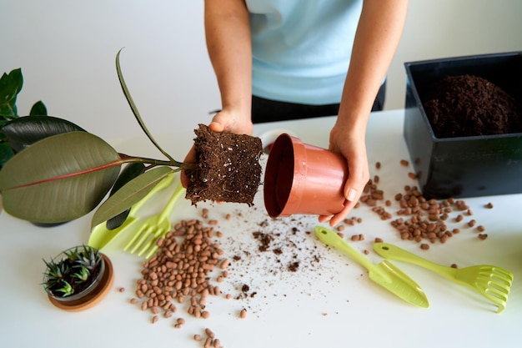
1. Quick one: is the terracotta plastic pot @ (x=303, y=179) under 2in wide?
No.
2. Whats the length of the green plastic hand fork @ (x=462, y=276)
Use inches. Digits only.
7.8
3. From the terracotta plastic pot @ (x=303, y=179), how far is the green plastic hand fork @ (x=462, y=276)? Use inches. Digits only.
11.3
